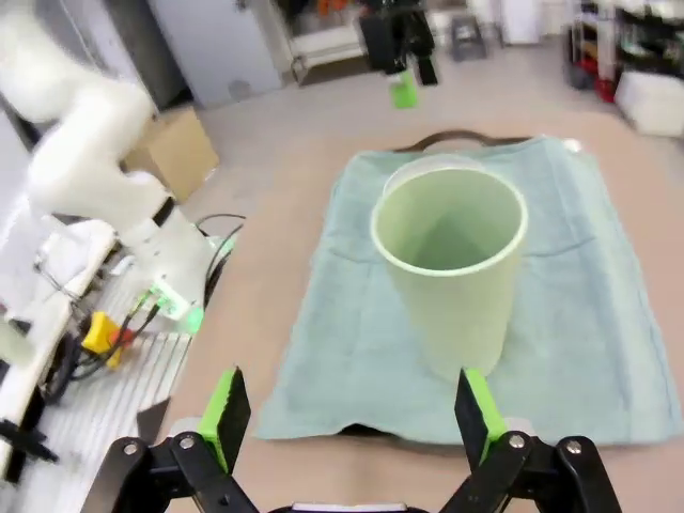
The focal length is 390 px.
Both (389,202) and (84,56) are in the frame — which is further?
(84,56)

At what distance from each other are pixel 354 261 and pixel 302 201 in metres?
0.172

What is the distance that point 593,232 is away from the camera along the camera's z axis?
1.096ft

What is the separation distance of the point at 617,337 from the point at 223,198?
7.796 feet

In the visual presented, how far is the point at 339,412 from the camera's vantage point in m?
0.305

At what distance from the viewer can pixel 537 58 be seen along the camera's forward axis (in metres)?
2.669

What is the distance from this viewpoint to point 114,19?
3.246 metres

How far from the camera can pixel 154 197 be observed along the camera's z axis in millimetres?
549

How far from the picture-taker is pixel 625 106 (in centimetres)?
171.3

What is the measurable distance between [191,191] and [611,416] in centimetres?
273.3

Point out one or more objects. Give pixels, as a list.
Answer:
- tumbler [451,268]

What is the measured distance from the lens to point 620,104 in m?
1.787

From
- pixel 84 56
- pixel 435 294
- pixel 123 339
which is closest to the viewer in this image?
pixel 435 294

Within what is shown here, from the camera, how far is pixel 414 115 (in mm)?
2395

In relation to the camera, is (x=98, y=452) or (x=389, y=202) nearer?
(x=389, y=202)

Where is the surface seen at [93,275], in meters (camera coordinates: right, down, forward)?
(-0.610, 0.023, 0.796)

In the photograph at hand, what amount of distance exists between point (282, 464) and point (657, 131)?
246.4 centimetres

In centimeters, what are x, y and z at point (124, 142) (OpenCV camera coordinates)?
(-33.1, -18.3, 49.1)
